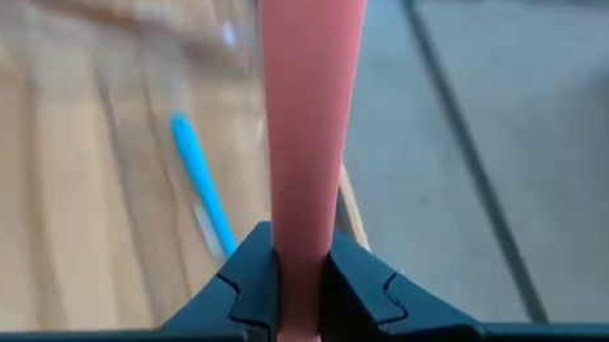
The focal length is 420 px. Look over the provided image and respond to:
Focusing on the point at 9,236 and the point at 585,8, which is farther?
the point at 585,8

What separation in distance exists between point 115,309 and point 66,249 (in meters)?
0.06

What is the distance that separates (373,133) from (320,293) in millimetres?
1566

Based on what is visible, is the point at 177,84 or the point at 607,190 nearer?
the point at 177,84

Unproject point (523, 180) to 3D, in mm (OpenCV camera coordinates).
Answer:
(890, 38, 1816)

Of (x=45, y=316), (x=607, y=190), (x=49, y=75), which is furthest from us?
(x=607, y=190)

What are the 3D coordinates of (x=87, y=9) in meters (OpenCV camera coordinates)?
(-0.209, -0.156, 0.386)

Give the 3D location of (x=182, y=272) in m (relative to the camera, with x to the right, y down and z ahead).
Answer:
(-0.098, 0.082, 0.331)

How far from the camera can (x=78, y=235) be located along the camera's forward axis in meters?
0.31

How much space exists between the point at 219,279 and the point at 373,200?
1467 millimetres

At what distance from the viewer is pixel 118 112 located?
1.180 feet

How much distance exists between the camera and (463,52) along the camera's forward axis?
1.99 m

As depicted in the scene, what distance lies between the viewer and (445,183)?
166.5 centimetres

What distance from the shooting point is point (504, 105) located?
1956 millimetres

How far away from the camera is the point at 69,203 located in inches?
12.47

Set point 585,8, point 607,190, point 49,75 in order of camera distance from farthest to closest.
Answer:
point 585,8, point 607,190, point 49,75

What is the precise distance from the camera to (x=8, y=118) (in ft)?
1.05

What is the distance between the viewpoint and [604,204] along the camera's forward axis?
192.6 centimetres

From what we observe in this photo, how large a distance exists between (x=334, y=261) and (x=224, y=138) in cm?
32.0

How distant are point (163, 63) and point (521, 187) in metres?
1.74

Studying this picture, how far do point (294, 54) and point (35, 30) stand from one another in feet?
1.31

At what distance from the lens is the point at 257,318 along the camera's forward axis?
0.06 metres
